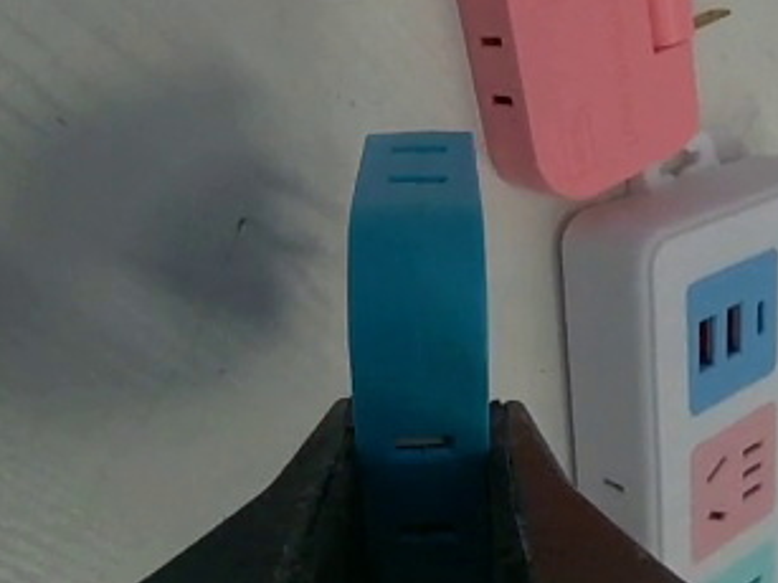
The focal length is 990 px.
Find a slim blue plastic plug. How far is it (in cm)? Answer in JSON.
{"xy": [419, 302], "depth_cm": 11.3}
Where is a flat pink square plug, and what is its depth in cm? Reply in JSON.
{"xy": [576, 36], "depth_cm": 20.8}
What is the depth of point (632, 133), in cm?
22.4
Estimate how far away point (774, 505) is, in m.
0.269
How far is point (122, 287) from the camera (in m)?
0.172
